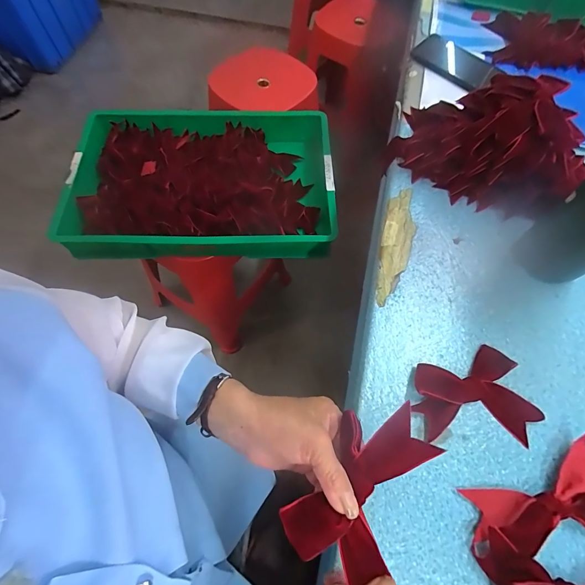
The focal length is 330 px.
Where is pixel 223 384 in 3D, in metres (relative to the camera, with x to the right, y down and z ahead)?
(-0.063, 0.084, 0.299)

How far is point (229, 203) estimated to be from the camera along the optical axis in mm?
655

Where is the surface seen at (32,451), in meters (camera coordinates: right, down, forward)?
(-0.153, 0.093, 0.192)

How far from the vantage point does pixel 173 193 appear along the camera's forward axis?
27.37 inches

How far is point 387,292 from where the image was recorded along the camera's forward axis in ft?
1.34

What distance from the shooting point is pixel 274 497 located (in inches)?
25.15

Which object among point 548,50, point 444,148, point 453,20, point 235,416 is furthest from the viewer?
point 453,20

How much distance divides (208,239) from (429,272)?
0.40 metres

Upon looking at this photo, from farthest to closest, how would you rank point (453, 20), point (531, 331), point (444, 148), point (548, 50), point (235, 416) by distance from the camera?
point (453, 20) → point (548, 50) → point (444, 148) → point (531, 331) → point (235, 416)

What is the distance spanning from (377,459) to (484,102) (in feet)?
1.58

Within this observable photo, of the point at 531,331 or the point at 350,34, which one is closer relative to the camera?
the point at 531,331

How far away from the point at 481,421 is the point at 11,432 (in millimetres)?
400

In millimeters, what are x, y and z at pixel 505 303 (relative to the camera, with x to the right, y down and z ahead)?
(268, 14, 413)

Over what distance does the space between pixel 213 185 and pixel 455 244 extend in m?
0.48

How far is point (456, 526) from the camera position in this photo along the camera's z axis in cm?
30.7

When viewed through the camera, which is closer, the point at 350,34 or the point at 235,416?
the point at 235,416

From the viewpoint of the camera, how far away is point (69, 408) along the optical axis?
8.04 inches

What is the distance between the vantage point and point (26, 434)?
0.628ft

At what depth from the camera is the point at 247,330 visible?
1.18m

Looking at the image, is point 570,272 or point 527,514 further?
point 570,272

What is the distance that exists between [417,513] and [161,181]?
73.0 centimetres

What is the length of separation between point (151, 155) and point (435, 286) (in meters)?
0.67

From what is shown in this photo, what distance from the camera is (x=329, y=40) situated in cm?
125.1
